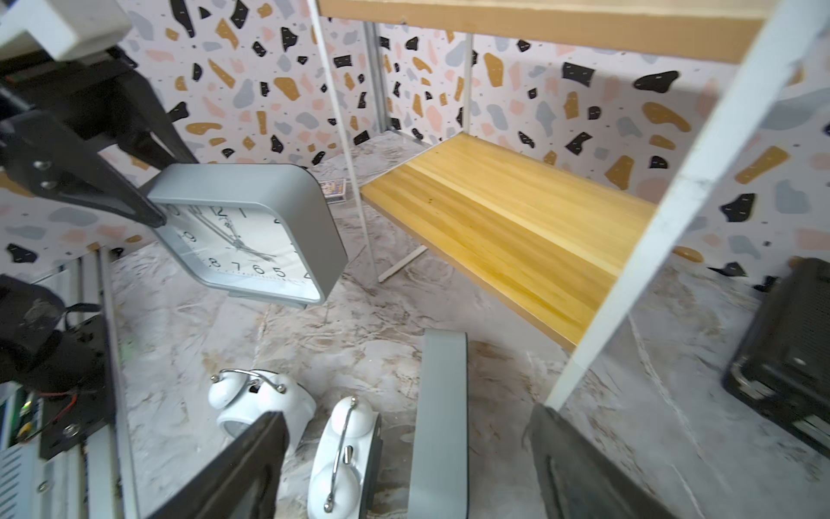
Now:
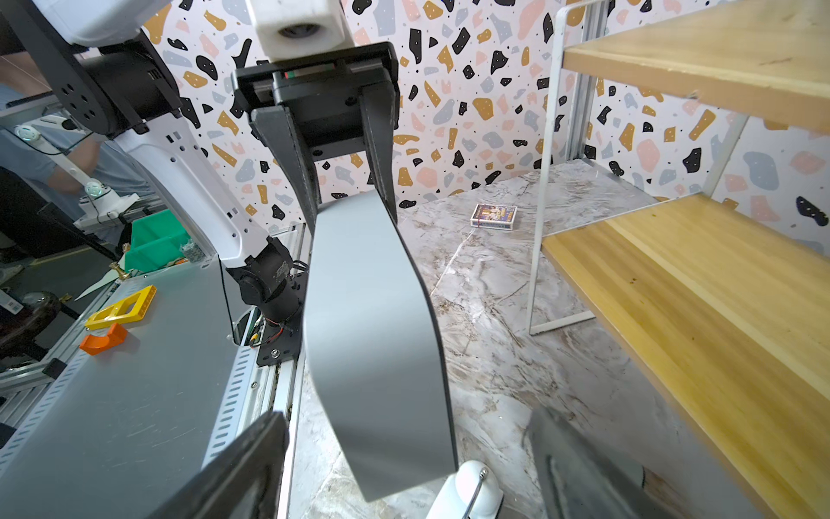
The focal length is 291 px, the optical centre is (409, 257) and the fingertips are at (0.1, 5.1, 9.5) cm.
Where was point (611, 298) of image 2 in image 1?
[418, 217]
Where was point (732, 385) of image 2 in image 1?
[495, 246]
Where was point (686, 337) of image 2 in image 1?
[466, 227]
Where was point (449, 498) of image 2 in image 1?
[329, 439]
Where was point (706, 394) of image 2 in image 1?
[482, 258]
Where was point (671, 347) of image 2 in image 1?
[460, 237]
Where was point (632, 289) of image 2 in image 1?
[430, 207]
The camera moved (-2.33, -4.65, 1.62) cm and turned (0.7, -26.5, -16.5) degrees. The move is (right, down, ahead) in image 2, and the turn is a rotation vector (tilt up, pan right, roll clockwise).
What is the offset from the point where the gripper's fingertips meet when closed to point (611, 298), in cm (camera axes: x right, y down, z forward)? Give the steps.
Same point in image 1: (418, 217)
Lens distortion: small, but non-square pixels can throw off triangulation
Depth ≈ 26.0 cm
Right of the camera ≈ 18.1 cm
Down from the camera ≈ 3.4 cm
From the fingertips = (right, down, depth) - fingertips = (18.1, 3.4, 26.0) - (0.1, 5.1, 9.5) = (18.0, -1.7, 16.5) cm
Between the fingers? no
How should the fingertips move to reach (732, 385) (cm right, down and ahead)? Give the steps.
Same point in image 1: (495, 246)
Lens distortion: small, but non-square pixels can throw off triangulation
Depth ≈ 19.5 cm
Right of the camera ≈ 21.8 cm
Down from the camera ≈ 8.0 cm
From the fingertips = (right, down, depth) - fingertips = (21.8, 8.0, 19.5) - (0.1, 5.1, 9.5) = (21.7, 2.9, 10.0) cm
Between the fingers? no
